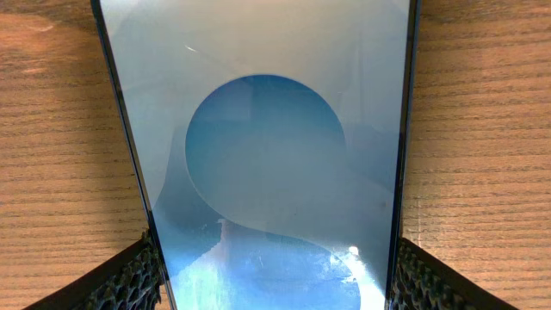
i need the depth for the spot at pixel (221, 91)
0.078 meters

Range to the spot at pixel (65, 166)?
0.088 meters

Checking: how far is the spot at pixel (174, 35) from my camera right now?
0.074 meters

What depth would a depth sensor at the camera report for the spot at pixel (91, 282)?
0.066 meters

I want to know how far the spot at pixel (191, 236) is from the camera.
0.093 meters

